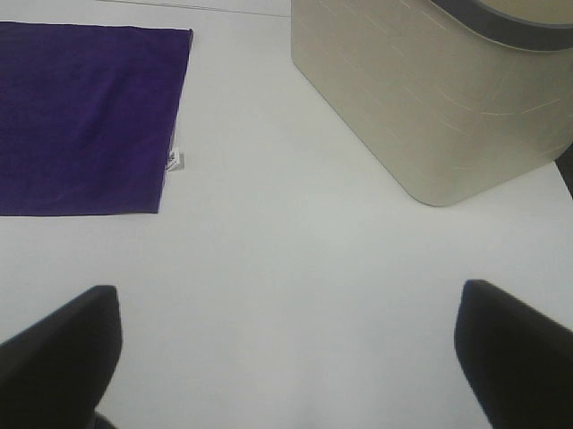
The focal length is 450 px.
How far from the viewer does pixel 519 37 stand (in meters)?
0.279

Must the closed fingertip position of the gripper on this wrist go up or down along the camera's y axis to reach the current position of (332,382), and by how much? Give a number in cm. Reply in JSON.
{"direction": "down", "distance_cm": 10.4}

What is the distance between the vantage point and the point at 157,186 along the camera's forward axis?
1.418 ft

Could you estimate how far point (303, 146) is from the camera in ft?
1.572

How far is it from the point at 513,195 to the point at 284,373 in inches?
11.41

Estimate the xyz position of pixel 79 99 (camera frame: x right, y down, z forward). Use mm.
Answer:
(-228, -110, 497)

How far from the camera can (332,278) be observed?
15.08 inches

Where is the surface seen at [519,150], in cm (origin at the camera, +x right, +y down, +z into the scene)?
(21.0, -4.4, 40.7)

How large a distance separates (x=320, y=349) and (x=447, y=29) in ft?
0.818

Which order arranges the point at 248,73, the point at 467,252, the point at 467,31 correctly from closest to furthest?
the point at 467,31 < the point at 467,252 < the point at 248,73

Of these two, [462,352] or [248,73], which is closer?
[462,352]

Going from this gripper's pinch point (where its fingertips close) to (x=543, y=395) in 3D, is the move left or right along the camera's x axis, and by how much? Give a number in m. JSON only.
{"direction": "right", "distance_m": 0.049}

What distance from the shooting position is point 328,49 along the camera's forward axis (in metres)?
0.475

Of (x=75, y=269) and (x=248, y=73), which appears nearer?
(x=75, y=269)

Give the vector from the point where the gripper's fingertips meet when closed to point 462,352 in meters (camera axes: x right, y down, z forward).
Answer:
(0.046, 0.009, -0.002)

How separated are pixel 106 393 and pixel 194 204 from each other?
176mm

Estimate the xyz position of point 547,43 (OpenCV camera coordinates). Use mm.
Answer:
(163, -98, 283)

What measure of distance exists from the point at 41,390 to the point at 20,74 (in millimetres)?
535

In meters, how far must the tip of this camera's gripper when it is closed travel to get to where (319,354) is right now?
0.240

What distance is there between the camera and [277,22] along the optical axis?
62.3 cm

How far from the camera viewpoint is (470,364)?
0.114 metres

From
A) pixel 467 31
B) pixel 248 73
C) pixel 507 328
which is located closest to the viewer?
pixel 507 328

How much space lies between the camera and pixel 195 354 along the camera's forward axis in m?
0.338

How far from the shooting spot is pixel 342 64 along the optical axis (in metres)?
0.460

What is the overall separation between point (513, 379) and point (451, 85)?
0.273 meters

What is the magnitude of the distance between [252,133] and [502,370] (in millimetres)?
415
